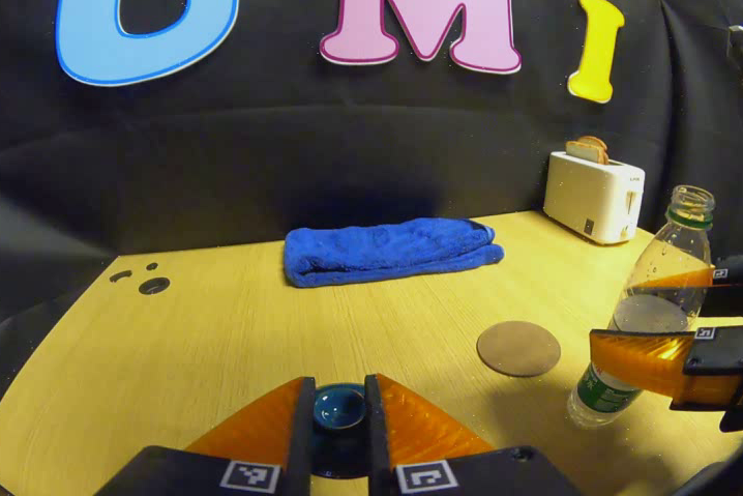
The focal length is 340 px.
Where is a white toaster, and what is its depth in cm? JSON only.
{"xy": [592, 197], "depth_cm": 49.9}
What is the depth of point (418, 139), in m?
0.54
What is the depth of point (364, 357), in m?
0.33
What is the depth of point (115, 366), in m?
0.30
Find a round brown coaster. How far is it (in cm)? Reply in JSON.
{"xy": [518, 348], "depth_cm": 30.8}
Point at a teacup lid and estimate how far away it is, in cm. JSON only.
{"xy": [338, 409], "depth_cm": 11.2}
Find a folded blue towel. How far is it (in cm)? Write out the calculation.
Location: (391, 250)
Opposite edges: (283, 259), (493, 241)
Span in the image = sqrt((493 - 283)^2 + (259 - 241)^2) = 211 px
Real span ≈ 34.4 cm
Depth = focal length * real span / span in the image = 340 * 34.4 / 211 = 55.4 cm
